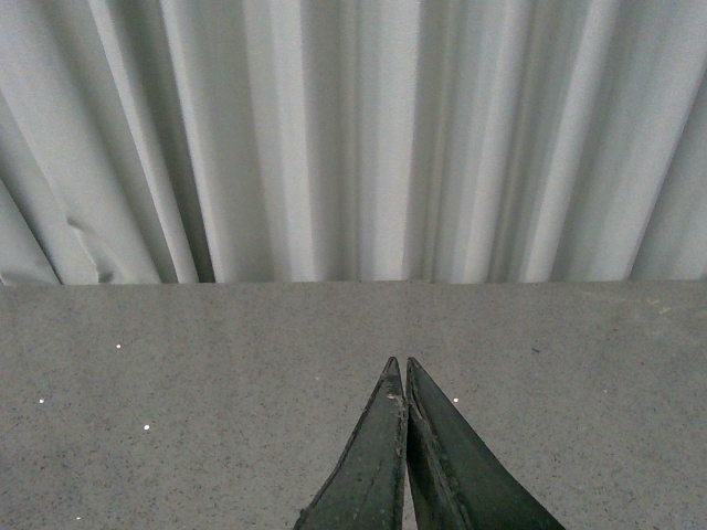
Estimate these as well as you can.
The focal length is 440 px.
Work out whether the spot at 515,50 or the spot at 297,203 is the more distant one. Answer: the spot at 297,203
Work out whether the spot at 405,374 or the spot at 461,31 is the more distant one. Answer: the spot at 461,31
Work out whether the spot at 550,314 or the spot at 657,359 is the more distant one. Answer: the spot at 550,314
Roughly how far is the spot at 405,374 from the spot at 515,50 in the actual scene (cm)? Answer: 53.4 centimetres
Estimate the distance between the camera and the spot at 221,427. (in cm) Answer: 43.6 centimetres
